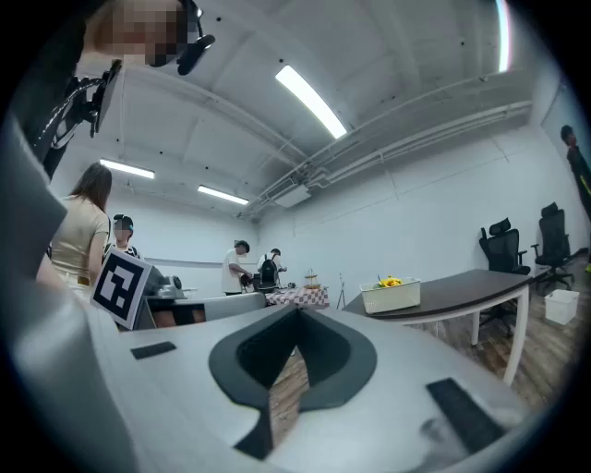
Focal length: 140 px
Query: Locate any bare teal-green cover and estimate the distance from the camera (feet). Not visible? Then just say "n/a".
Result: n/a
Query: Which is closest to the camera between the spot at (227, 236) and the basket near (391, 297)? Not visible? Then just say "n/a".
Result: the basket near (391, 297)
